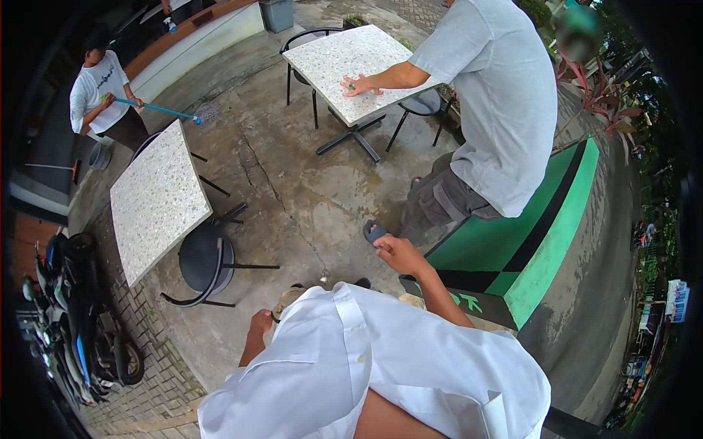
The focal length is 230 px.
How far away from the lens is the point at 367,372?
0.693 feet

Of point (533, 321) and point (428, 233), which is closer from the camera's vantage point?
point (428, 233)

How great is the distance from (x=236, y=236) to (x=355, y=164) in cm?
100.8

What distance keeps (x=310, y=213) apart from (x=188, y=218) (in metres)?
0.908

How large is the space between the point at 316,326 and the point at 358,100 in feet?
2.822

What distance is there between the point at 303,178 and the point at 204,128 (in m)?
1.078

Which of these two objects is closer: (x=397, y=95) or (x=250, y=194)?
(x=397, y=95)

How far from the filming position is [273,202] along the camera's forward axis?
1535 millimetres

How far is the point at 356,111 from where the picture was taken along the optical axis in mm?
821

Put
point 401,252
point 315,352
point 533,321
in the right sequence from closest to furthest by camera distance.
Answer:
point 315,352 < point 401,252 < point 533,321

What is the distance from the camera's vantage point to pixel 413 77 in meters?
0.490

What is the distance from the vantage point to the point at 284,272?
1481 millimetres

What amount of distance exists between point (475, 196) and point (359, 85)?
1.972ft

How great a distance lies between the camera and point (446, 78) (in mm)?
424

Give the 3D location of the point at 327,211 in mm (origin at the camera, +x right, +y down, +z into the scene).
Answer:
(-172, -134, 1541)

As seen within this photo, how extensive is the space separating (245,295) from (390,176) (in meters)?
1.367

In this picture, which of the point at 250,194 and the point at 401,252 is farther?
the point at 250,194

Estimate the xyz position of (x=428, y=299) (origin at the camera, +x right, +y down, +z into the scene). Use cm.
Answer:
(17.3, 15.4, 47.2)

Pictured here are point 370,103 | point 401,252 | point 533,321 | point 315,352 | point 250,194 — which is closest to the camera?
point 315,352

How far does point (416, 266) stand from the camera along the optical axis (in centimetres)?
49.4

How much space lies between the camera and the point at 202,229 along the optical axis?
3.323 ft

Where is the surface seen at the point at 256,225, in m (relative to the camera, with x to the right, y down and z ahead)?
(-0.671, -0.036, 1.478)

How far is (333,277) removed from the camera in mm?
1478
